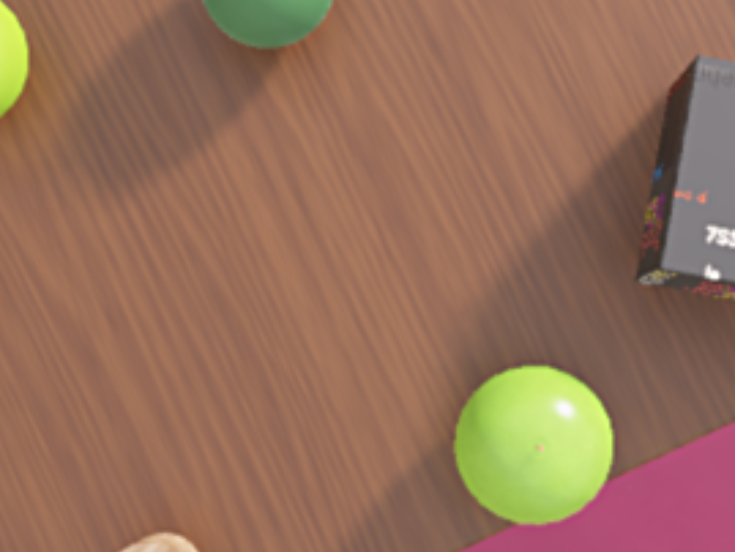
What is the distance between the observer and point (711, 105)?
71.7 centimetres

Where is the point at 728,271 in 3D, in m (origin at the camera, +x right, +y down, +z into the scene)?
(0.165, -0.002, 0.711)

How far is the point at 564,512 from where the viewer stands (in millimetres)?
735

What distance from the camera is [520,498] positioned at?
2.377ft

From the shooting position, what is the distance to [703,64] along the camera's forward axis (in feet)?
2.358

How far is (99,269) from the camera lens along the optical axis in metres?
0.800

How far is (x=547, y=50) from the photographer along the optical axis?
0.803m

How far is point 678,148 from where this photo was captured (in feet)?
2.374

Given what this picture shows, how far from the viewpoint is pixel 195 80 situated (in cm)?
80.6

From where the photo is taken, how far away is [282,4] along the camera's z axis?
74.8cm
